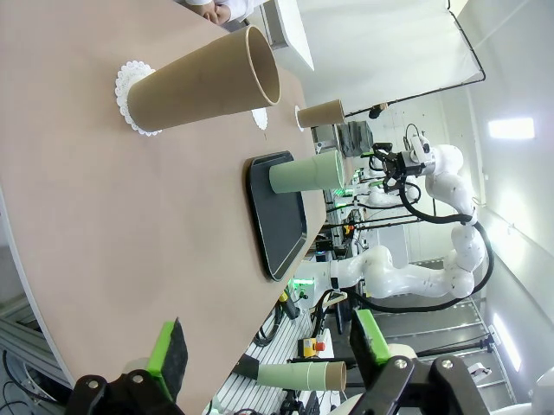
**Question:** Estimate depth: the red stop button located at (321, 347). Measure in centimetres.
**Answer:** 121.0

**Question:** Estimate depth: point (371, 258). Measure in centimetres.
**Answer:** 110.7

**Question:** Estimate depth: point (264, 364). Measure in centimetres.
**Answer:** 88.8

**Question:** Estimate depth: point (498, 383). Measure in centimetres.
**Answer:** 238.4

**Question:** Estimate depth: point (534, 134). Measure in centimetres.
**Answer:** 212.6

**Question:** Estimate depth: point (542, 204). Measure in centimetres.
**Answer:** 217.0

